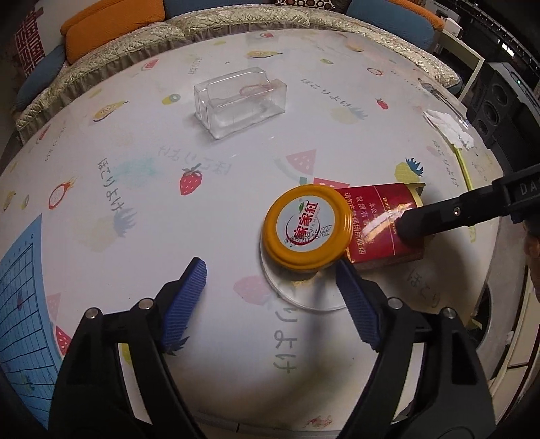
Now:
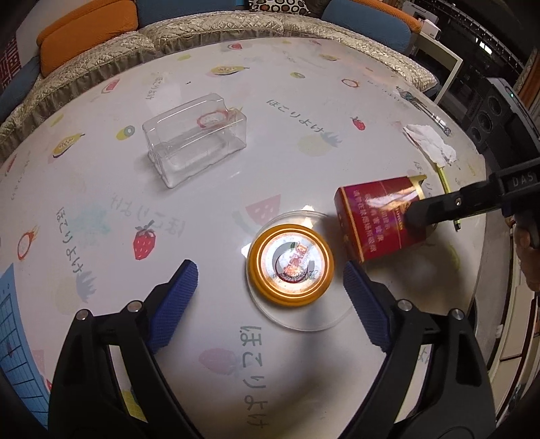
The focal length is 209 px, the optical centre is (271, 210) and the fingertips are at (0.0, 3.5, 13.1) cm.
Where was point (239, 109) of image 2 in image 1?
[280, 80]
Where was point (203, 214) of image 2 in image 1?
[248, 160]
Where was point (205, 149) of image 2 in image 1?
[249, 111]
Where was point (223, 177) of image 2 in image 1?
[264, 134]
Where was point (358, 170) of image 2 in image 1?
[383, 139]
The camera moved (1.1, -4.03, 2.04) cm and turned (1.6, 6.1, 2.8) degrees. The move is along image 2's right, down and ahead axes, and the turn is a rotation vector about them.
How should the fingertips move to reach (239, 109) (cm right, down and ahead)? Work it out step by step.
Match in image 1: (280, 80)
Lens distortion: too large to triangulate
Depth by eye ≈ 22.6 cm
Right of the camera ≈ -3.7 cm
Down from the camera ≈ -12.1 cm
Offset = (right, down, depth) - fingertips = (-3.7, -12.1, 22.6) - (0.0, 3.5, 13.1) = (-3.7, -15.6, 9.5) cm
Is that point where the fingertips would close? no
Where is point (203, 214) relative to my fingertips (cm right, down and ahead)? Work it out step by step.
Match in image 1: (248, 160)
Lens distortion: small
With the camera's turn undone = (248, 160) rotated by (-1.6, -6.1, -2.8) degrees = (223, 167)
Disparity in y = 167 - 214 = -47 px
Pixels from centre = 167 - 210 = -43 px
Depth = (focal length * move down - pixels from centre * move ahead) / disparity = (209 * (-4.03) - (-43) * 2.04) / (-47) = (-842.27 - (-87.72)) / (-47) = -754.55 / (-47) = 16.1 cm
Right of the camera ≈ -5.4 cm
Down from the camera ≈ 0.3 cm
Offset = (right, down, depth) - fingertips = (-5.4, 0.3, 16.1) - (0.0, 3.5, 13.1) = (-5.4, -3.2, 3.0) cm
Is that point where the fingertips would close? no
